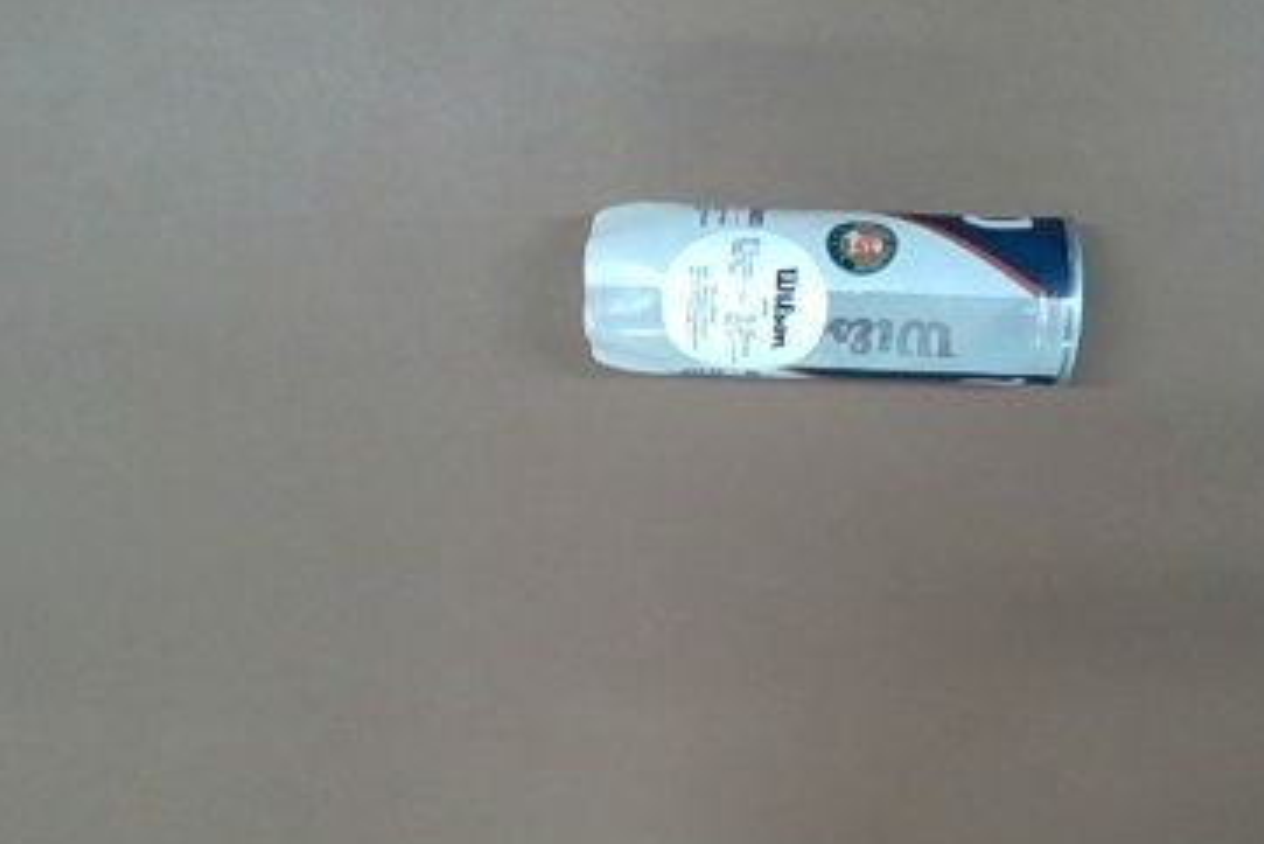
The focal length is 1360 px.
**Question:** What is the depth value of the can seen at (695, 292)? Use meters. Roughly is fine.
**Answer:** ~0.57 meters

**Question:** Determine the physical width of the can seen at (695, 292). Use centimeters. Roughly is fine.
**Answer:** ~7 centimeters

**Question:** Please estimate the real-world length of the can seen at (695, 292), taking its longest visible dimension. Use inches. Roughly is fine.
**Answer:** ~8 inches

